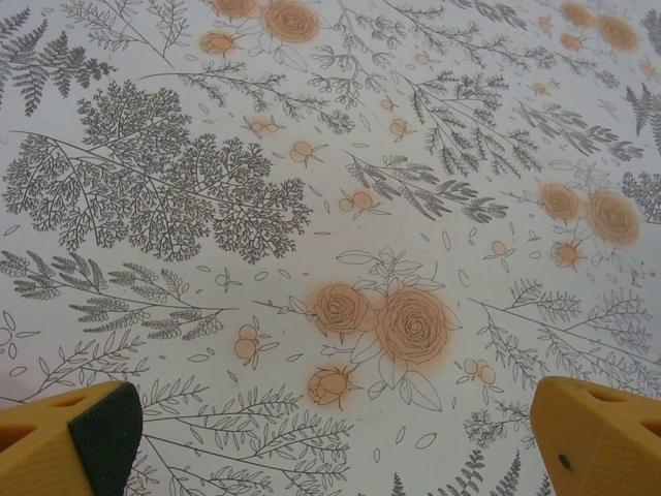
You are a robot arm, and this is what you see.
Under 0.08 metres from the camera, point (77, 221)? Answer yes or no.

no

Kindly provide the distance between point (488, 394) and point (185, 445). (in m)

Just about 0.155 metres.

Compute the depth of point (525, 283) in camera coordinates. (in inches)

I'd say 9.7 inches.

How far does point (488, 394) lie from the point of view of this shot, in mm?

It's about 218 millimetres away.

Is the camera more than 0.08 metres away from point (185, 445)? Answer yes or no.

yes

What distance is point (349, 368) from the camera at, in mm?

Depth: 207 millimetres.

